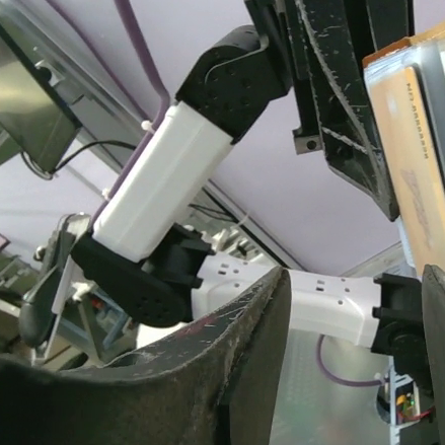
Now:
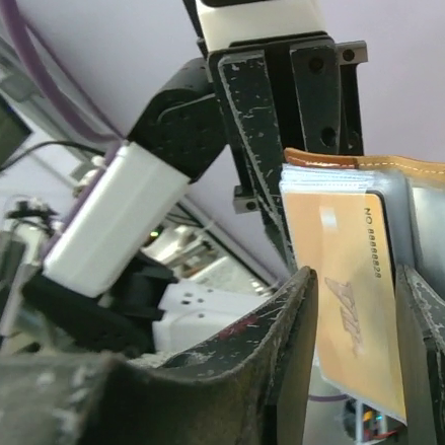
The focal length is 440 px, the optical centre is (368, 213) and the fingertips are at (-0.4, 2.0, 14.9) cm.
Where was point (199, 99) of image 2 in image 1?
[245, 55]
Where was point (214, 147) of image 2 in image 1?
[257, 104]
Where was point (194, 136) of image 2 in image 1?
[238, 93]
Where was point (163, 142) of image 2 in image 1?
[210, 100]
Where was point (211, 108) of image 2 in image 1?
[256, 63]
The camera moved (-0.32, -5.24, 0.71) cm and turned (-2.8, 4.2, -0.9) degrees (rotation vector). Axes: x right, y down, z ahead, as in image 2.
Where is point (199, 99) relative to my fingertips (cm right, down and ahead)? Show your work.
In image 1: (245, 55)
Lens distortion: small
Without the rotation = (245, 55) rotated by (2.8, -4.2, 0.9) degrees = (209, 24)
Shift in y = 24 − 99 = -75 px
Pixels from centre = 24 − 213 = -189 px
Depth = (focal length × move down − pixels from centre × move ahead) / shift = (440 × (-5.24) − (-189) × 0.71) / (-75) = (-2305.6 − (-134.19)) / (-75) = -2171.41 / (-75) = 29.0 cm
Right of the camera = (x − centre x) × depth / focal length = (199 − 368) × 29.0 / 440 = -11.1 cm
Down from the camera = (y − centre y) × depth / focal length = (99 − 213) × 29.0 / 440 = -7.5 cm
From the fingertips = (right, down, depth) − fingertips = (-11.1, -7.5, 29.0) − (-0.4, 2.0, 14.9) = (-10.7, -9.5, 14.1) cm
Between the fingers? no
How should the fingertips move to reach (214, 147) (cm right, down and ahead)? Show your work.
In image 1: (257, 104)
Lens distortion: small
Without the rotation = (257, 104) rotated by (2.8, -4.2, 0.9) degrees = (222, 76)
Shift in y = 76 − 147 = -71 px
Pixels from centre = 76 − 213 = -137 px
Depth = (focal length × move down − pixels from centre × move ahead) / shift = (440 × (-5.24) − (-137) × 0.71) / (-71) = (-2305.6 − (-97.27)) / (-71) = -2208.33 / (-71) = 31.1 cm
Right of the camera = (x − centre x) × depth / focal length = (214 − 368) × 31.1 / 440 = -10.9 cm
Down from the camera = (y − centre y) × depth / focal length = (147 − 213) × 31.1 / 440 = -4.7 cm
From the fingertips = (right, down, depth) − fingertips = (-10.9, -4.7, 31.1) − (-0.4, 2.0, 14.9) = (-10.5, -6.7, 16.2) cm
Between the fingers? no
